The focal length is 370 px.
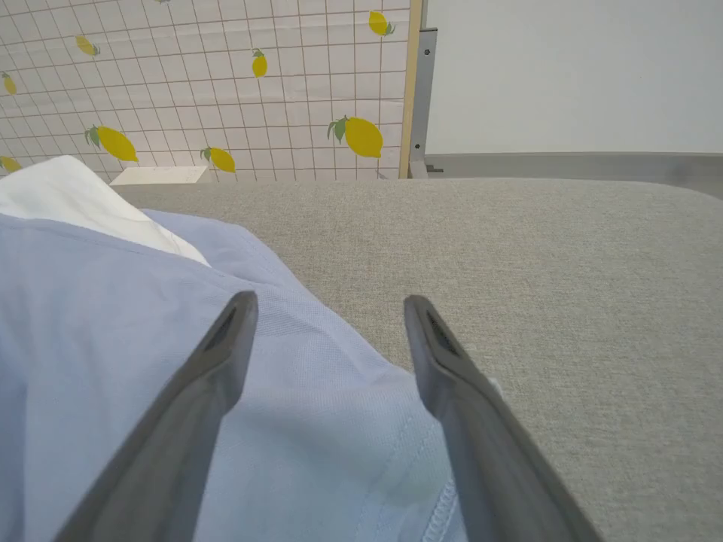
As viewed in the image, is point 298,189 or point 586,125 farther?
point 586,125

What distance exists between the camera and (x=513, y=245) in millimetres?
274

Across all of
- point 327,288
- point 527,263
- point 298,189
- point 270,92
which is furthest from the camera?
point 270,92

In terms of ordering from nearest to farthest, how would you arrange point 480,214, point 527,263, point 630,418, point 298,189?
point 630,418 → point 527,263 → point 480,214 → point 298,189

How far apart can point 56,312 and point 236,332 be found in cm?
14.5

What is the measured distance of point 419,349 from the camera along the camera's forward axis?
0.092m

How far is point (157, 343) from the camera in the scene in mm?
161

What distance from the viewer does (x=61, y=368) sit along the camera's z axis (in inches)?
5.96

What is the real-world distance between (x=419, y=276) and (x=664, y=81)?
39.61 inches

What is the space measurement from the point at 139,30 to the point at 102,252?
708mm

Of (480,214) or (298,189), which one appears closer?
(480,214)

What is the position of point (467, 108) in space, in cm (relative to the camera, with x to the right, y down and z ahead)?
(25.7, -39.6, 93.6)

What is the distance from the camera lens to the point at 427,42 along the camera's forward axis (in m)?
0.814

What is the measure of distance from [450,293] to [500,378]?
6.0cm

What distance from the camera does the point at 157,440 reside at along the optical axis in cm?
6.0

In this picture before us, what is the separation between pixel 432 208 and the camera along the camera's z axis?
0.319 meters

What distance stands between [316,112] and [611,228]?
0.622 metres

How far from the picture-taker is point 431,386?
84 mm

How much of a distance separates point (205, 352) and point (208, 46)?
0.799 meters

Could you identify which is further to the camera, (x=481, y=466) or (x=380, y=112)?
(x=380, y=112)

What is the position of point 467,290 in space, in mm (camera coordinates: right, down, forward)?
(64, 12, 237)

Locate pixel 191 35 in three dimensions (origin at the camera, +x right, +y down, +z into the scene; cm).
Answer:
(-32.2, -45.2, 66.9)

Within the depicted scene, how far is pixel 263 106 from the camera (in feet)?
2.492
